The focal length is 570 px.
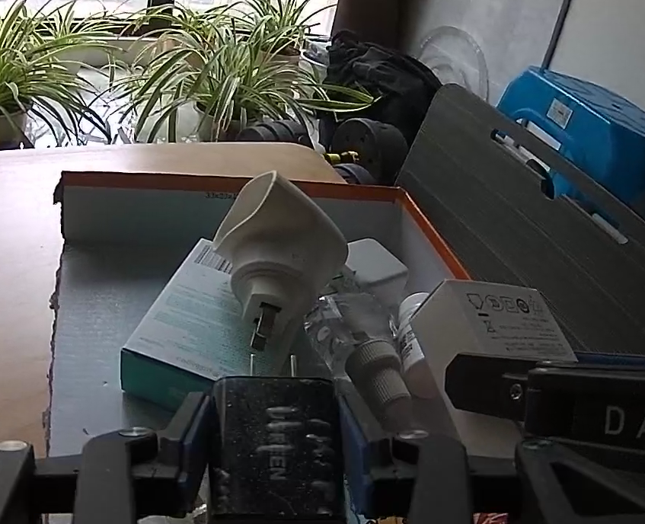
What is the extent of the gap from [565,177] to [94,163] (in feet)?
1.949

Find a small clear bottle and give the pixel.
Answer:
[365,349]

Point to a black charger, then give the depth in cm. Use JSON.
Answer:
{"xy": [276, 463], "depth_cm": 12.7}

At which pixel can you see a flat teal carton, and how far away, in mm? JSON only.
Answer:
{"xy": [175, 326], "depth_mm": 251}

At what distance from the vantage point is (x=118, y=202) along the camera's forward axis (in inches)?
12.76

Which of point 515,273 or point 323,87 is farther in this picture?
point 323,87

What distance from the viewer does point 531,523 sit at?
0.259 ft

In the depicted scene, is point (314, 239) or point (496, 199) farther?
point (496, 199)

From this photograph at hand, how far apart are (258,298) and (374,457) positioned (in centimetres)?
14.1

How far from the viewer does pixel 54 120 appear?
1084mm

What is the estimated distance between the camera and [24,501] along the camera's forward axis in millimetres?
78

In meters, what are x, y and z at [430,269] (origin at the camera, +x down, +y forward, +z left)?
(0.004, 0.350, -0.067)

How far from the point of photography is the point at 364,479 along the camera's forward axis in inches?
4.14

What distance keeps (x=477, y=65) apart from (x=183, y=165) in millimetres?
1197

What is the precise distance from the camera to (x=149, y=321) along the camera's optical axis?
0.250 m

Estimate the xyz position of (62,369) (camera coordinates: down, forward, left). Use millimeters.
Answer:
(52, 252, 125)

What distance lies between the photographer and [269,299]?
242mm

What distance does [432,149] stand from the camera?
0.925 metres

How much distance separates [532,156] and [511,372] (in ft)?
2.362

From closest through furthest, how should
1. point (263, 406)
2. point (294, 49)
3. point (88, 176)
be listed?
point (263, 406), point (88, 176), point (294, 49)
